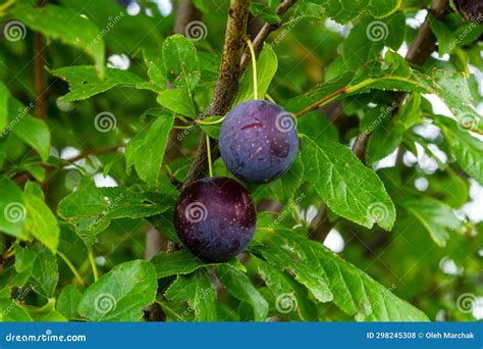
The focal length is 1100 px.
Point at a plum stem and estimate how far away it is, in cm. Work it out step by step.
Location: (254, 65)
Edge pixels: (249, 38), (257, 98)
Apparent size = sqrt((257 - 249)^2 + (98 - 38)^2) = 61 px
Real size ≈ 2.5 cm
Distance from the camera = focal length * real size / apparent size = 1100 * 2.5 / 61 = 45.1 cm
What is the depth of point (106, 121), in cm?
65.7
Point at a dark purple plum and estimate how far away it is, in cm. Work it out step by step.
Location: (258, 141)
Edge pixels: (257, 183), (259, 100)
Apparent size = sqrt((259 - 257)^2 + (183 - 100)^2) = 83 px
Real size ≈ 3.3 cm
Distance from the camera = focal length * real size / apparent size = 1100 * 3.3 / 83 = 43.7 cm
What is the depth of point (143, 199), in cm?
48.2
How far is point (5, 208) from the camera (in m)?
0.39
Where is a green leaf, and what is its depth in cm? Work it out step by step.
Location: (354, 286)
Edge pixels: (278, 233), (425, 320)
Apparent size = sqrt((425 - 278)^2 + (320 - 233)^2) = 171 px
Real size ≈ 7.8 cm
Distance from the camera = focal length * real size / apparent size = 1100 * 7.8 / 171 = 50.2 cm
